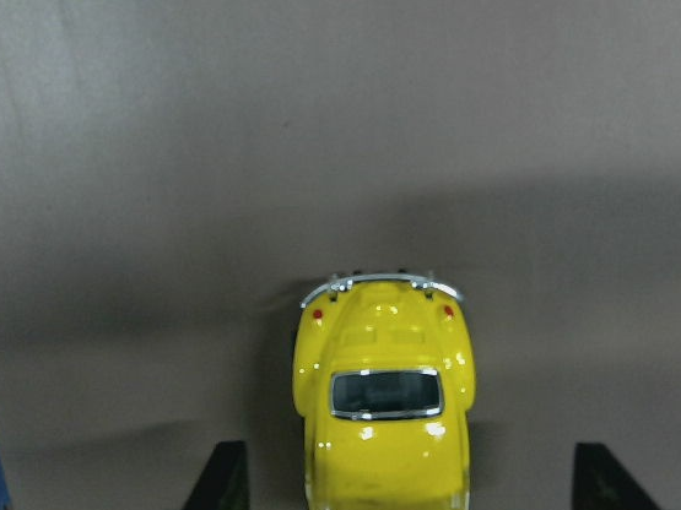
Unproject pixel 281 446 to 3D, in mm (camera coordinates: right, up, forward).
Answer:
(-18, -58, 172)

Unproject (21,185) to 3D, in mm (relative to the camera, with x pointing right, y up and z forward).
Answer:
(-85, 19, 156)

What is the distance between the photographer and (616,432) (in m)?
0.168

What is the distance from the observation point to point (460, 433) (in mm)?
130

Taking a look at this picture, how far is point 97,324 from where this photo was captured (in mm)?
164

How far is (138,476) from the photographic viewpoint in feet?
0.576

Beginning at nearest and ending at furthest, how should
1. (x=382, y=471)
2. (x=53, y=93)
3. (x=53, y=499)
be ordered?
(x=382, y=471) → (x=53, y=93) → (x=53, y=499)

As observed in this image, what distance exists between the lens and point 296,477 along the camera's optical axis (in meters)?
0.174

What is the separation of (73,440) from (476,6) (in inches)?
6.59

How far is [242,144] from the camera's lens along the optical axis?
0.496 feet

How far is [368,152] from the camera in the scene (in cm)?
15.1

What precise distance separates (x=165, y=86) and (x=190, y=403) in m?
0.090

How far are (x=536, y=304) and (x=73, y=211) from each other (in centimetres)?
13.1

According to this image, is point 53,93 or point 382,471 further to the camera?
point 53,93

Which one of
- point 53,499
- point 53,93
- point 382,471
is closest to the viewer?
point 382,471

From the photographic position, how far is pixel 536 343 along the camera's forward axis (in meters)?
0.162

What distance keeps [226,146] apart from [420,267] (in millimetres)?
62

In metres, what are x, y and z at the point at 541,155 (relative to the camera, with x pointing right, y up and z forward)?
(0.054, 0.027, 0.150)

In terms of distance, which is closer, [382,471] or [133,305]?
[382,471]

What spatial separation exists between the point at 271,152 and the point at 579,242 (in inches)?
3.44

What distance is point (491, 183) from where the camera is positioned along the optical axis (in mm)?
152

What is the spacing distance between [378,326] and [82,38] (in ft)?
0.341

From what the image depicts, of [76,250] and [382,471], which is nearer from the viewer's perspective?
[382,471]
